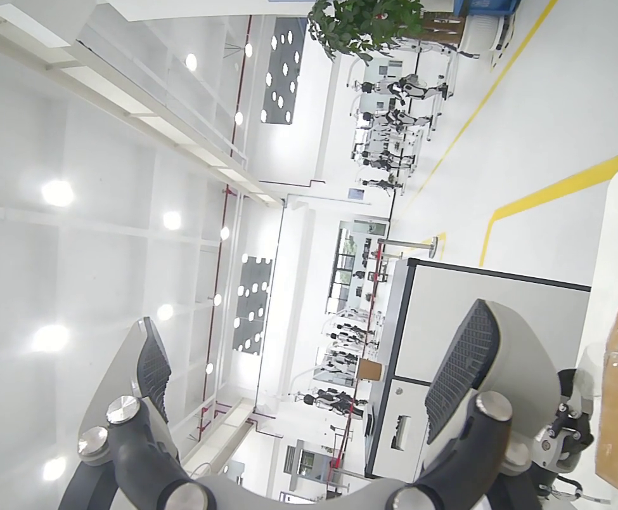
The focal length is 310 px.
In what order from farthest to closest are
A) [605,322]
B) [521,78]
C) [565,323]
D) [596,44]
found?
[521,78]
[596,44]
[565,323]
[605,322]

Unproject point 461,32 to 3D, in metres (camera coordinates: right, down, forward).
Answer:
(1.556, -2.271, 3.250)

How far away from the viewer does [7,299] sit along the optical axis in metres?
3.446

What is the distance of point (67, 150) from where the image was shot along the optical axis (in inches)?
161.39

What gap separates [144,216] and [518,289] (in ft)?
18.902

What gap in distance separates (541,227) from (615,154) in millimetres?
563

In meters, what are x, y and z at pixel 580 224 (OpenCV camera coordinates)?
(1.327, -0.145, 1.500)

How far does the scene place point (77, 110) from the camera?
4188mm

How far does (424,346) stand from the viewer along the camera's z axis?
87.5 centimetres

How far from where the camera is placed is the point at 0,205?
338.3 centimetres

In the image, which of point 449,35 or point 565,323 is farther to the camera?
point 449,35

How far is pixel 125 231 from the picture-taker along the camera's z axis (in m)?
4.993

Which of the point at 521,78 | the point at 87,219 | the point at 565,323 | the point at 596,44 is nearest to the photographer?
the point at 565,323

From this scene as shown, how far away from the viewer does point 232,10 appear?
11.267 feet

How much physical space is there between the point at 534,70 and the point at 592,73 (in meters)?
0.853

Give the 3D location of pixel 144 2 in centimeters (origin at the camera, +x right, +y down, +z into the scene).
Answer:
(-180.5, -276.4, 340.0)

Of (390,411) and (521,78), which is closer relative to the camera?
(390,411)

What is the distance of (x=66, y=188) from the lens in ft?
13.472

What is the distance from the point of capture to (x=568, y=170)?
167.7 cm

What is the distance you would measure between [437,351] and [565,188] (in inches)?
57.20

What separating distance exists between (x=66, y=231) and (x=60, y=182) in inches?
25.76

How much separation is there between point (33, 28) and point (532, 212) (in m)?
4.680
